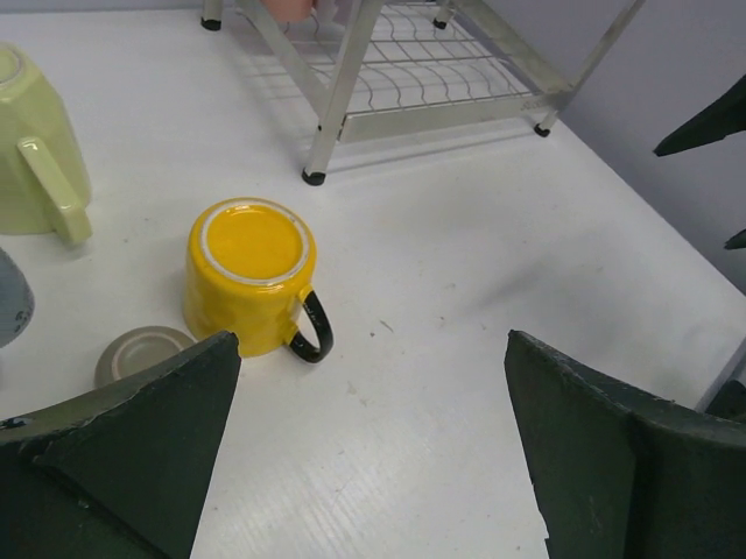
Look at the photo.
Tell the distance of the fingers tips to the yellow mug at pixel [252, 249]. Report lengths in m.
0.170m
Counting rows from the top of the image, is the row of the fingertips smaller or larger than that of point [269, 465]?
smaller
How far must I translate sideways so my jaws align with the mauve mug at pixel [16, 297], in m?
0.226m left
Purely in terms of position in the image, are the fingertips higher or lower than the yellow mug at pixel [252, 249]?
lower
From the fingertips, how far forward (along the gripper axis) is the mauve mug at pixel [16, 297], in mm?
91mm
